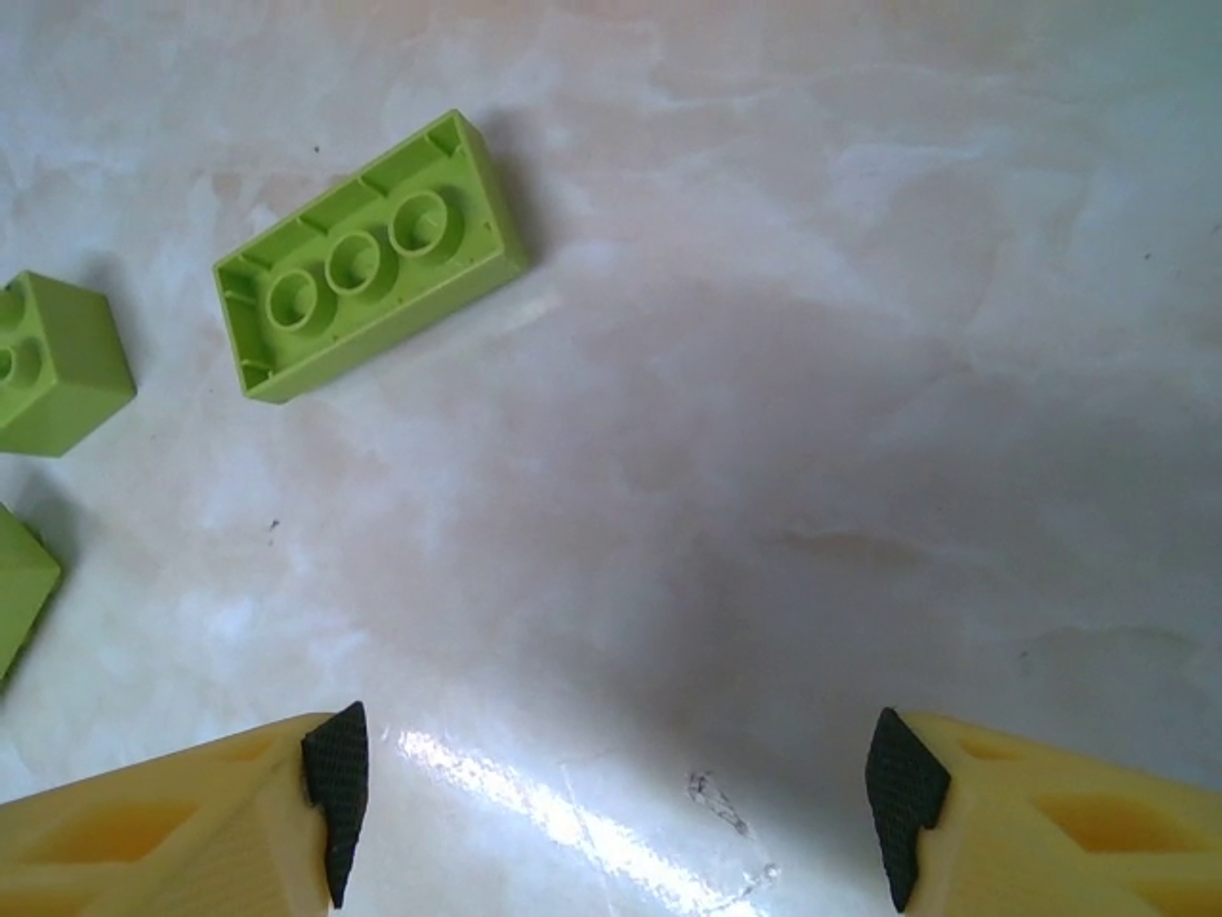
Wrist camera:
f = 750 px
Operator: Let me know whether the lime green lego located at (409, 239) exceeds 48 mm in width.
a. No
b. Yes
Robot: a
Operator: I want to know how far the lime green lego located at (409, 239) is from the camera.
a. 282 mm
b. 148 mm
Robot: b
